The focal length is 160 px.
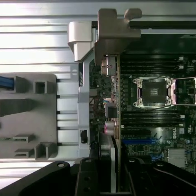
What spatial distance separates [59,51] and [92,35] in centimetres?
19.1

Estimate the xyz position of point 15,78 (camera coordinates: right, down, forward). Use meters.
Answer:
(-0.183, -0.043, 0.358)

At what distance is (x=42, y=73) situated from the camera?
40.1cm

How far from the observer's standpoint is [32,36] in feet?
1.328

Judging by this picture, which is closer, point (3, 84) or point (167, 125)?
point (3, 84)

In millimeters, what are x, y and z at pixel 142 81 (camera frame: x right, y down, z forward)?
(106, -40, 381)

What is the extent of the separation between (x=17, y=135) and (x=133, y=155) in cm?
28.3

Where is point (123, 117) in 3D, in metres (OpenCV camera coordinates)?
(0.061, 0.047, 0.381)

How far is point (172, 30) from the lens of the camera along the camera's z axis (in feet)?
0.768

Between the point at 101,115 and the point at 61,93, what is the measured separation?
0.380 feet

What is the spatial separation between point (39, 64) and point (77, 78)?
100mm

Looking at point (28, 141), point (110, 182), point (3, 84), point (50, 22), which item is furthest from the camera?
point (50, 22)

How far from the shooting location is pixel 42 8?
1.328 feet

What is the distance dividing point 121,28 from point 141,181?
87 millimetres

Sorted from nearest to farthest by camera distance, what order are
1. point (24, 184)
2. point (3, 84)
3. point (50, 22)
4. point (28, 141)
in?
point (24, 184) < point (3, 84) < point (28, 141) < point (50, 22)

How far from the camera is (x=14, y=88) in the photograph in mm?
359

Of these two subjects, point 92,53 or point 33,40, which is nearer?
point 92,53

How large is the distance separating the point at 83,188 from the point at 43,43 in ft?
1.301

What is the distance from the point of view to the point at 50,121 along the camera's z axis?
398mm

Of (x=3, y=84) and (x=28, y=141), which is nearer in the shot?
(x=3, y=84)

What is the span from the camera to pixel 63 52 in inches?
15.89

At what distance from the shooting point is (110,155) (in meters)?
0.119

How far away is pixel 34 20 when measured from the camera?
0.405 meters
